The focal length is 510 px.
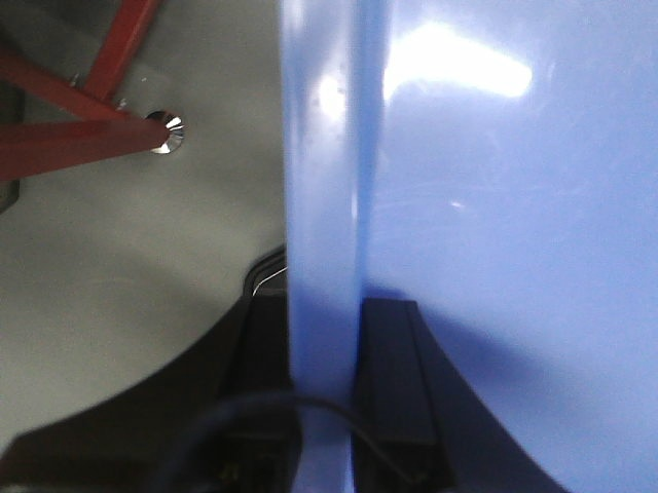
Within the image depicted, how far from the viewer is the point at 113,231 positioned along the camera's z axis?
95.9cm

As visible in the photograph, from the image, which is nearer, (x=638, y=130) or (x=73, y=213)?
(x=638, y=130)

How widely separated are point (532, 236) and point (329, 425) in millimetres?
67

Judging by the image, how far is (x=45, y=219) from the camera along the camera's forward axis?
1.056 metres

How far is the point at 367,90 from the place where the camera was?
110 mm

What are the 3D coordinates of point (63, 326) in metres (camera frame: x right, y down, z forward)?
(-0.456, 0.184, 0.919)

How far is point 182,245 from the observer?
3.305 feet

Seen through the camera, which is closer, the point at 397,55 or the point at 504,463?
the point at 504,463

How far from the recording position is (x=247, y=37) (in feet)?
3.184

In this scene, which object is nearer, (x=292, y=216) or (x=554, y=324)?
(x=292, y=216)

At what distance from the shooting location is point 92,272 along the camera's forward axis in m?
0.881

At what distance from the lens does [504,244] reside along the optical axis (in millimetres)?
124

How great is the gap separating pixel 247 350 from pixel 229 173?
3.098 ft

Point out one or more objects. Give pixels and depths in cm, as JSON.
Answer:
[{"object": "shiny bolt", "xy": [175, 136], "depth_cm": 100.3}]

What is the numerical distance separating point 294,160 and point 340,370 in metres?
0.040

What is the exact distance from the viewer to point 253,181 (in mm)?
1016

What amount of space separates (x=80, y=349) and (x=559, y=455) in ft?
3.229

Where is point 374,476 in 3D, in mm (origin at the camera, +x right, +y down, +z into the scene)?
(8, 38, 77)
